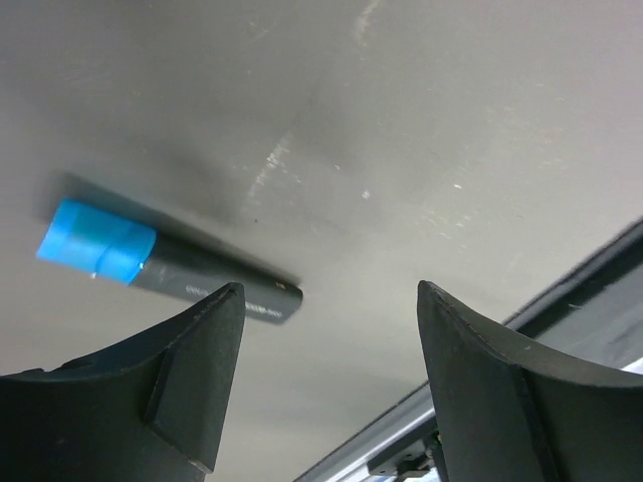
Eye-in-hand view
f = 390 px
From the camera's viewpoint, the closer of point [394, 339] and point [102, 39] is point [102, 39].
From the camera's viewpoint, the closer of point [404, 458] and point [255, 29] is point [255, 29].
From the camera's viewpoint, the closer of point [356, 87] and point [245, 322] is point [356, 87].
